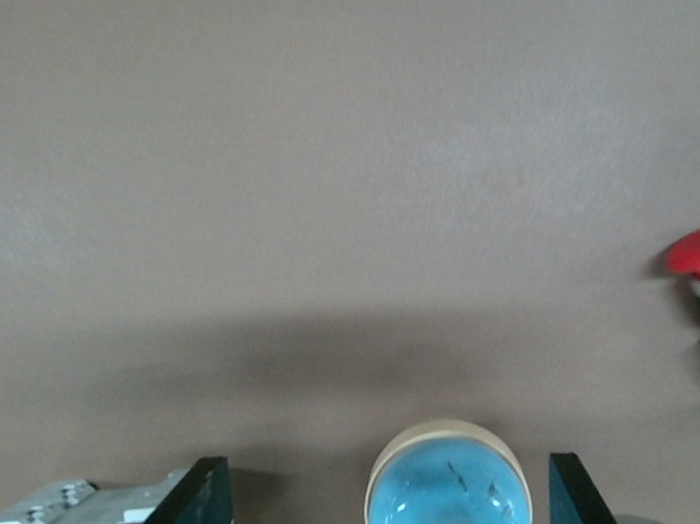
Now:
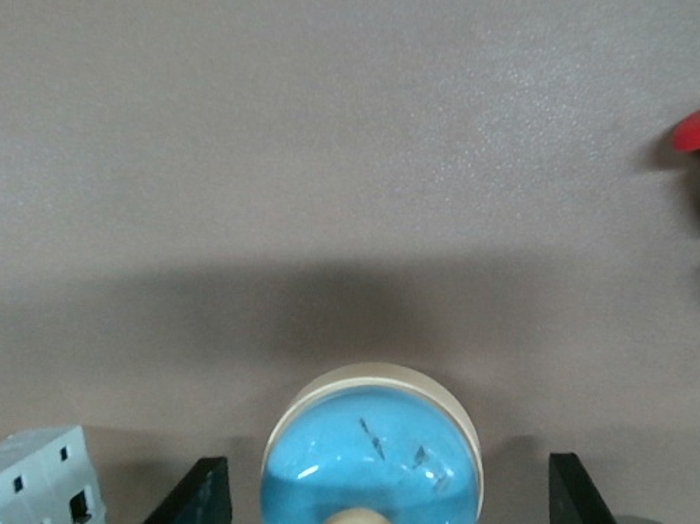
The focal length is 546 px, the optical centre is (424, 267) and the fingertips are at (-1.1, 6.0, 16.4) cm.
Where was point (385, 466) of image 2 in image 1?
[467, 497]
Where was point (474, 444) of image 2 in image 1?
[524, 483]
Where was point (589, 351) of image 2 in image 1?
[609, 410]
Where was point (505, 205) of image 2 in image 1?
[547, 301]
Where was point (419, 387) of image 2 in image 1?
[485, 439]
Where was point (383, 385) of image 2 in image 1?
[460, 437]
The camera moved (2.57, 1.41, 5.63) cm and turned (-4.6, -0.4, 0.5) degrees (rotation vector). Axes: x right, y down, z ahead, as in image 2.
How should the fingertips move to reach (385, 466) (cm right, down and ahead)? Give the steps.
Same point in image 1: (467, 497)
Lens distortion: small
Corrected for the turn = (467, 497) rotated by (4.6, 0.4, -0.5) degrees = (471, 447)
Parallax in x = 471 − 385 = 86 px
Pixels from centre = 471 − 424 = 47 px
Depth = (focal length × move right − pixels from centre × move ahead) / parallax = (546 × 2.57 − 47 × 5.63) / 86 = (1403.22 − 264.61) / 86 = 1138.61 / 86 = 13.2 cm
Right of the camera = (x − centre x) × depth / focal length = (385 − 424) × 13.2 / 546 = -0.9 cm
Down from the camera = (y − centre y) × depth / focal length = (466 − 267) × 13.2 / 546 = 4.8 cm
From the fingertips = (right, down, depth) − fingertips = (-0.9, 4.8, 13.2) − (-1.1, 6.0, 16.4) = (0.2, -1.2, -3.2) cm
Would the fingertips close on that exact spot? maybe
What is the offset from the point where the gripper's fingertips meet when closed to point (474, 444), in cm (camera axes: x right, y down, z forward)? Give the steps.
Same point in image 1: (524, 483)
Lens distortion: small
Corrected for the turn = (524, 483) rotated by (4.6, 0.4, -0.5) degrees = (527, 433)
Parallax in x = 527 − 474 = 53 px
Pixels from centre = 527 − 424 = 103 px
Depth = (focal length × move right − pixels from centre × move ahead) / parallax = (546 × 2.57 − 103 × 5.63) / 53 = (1403.22 − 579.89) / 53 = 823.33 / 53 = 15.5 cm
Right of the camera = (x − centre x) × depth / focal length = (474 − 424) × 15.5 / 546 = 1.4 cm
Down from the camera = (y − centre y) × depth / focal length = (444 − 267) × 15.5 / 546 = 5.0 cm
From the fingertips = (right, down, depth) − fingertips = (1.4, 5.0, 15.5) − (-1.1, 6.0, 16.4) = (2.5, -1.0, -0.9) cm
Would the fingertips close on that exact spot? maybe
